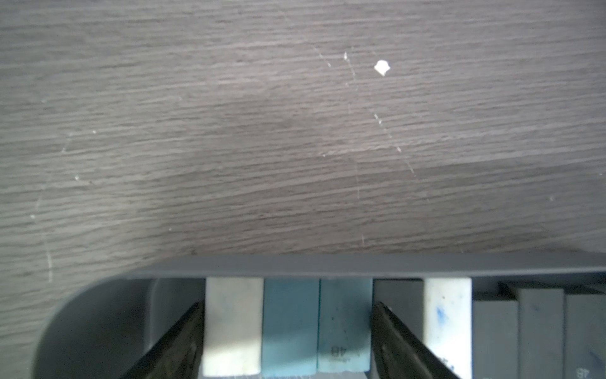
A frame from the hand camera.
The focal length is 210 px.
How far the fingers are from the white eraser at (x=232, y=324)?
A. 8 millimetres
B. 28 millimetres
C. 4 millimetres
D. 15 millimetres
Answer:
B.
